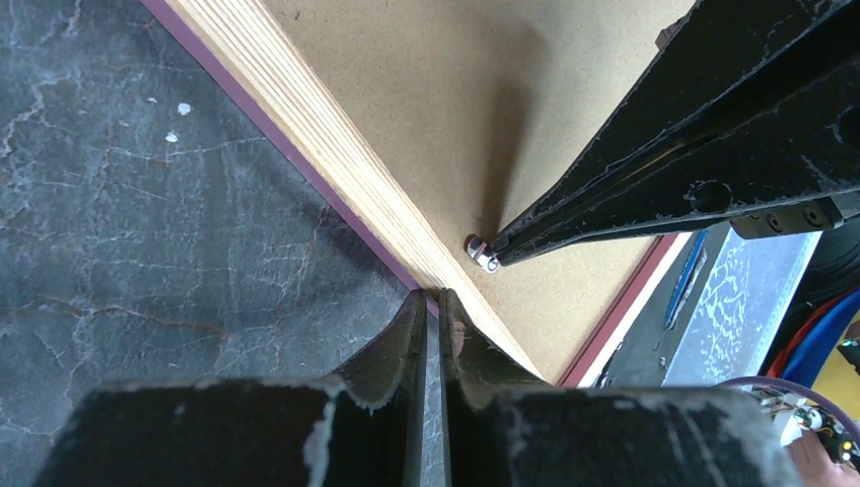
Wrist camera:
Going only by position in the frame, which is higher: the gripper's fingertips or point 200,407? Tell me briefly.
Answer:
The gripper's fingertips are higher in the frame.
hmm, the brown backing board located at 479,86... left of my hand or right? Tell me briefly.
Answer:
Pretty sure it's right.
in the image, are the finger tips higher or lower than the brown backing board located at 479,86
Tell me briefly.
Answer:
In the image, the finger tips appear lower than the brown backing board located at 479,86.
